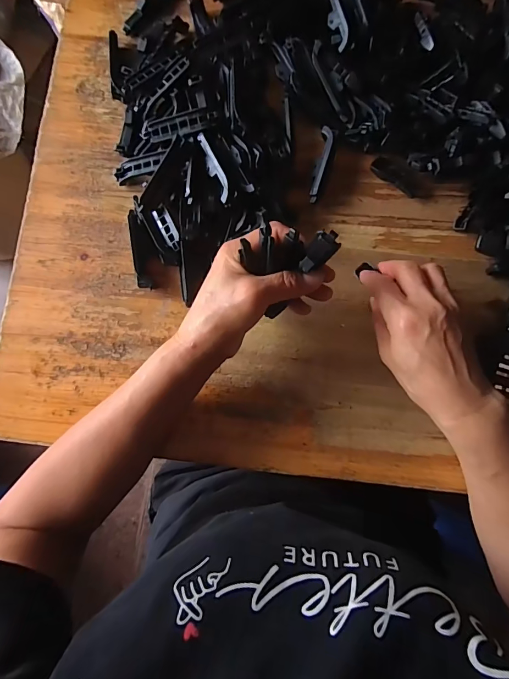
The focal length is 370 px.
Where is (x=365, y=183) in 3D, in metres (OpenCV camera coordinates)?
(0.108, -0.152, 0.353)

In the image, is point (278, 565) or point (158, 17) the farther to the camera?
point (158, 17)

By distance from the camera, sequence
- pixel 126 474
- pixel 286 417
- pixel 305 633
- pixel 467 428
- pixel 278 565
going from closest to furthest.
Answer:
pixel 305 633 → pixel 278 565 → pixel 467 428 → pixel 126 474 → pixel 286 417

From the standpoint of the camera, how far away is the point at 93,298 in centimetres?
34.8

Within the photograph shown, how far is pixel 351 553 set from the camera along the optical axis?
245mm

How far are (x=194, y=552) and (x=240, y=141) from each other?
12.55 inches

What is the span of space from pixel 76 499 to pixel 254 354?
0.584 ft

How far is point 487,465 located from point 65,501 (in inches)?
11.94

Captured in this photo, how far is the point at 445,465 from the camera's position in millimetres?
339

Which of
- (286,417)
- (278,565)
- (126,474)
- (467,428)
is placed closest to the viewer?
(278,565)

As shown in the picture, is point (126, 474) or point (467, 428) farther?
point (126, 474)

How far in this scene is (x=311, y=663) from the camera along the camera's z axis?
0.606 ft

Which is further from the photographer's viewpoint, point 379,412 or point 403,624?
point 379,412

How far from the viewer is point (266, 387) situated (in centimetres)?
34.4

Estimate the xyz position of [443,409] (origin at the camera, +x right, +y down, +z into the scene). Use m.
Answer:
(0.136, 0.049, 0.278)

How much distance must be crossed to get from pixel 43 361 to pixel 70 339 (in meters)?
0.030

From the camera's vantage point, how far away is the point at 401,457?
1.121 ft

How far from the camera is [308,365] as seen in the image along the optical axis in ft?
1.139

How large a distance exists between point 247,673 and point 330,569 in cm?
7.3

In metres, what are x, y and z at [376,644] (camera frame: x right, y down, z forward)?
(0.057, 0.142, 0.191)

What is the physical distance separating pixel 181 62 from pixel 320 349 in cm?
29.9

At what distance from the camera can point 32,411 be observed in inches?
13.35

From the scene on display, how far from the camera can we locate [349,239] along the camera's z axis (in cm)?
35.3
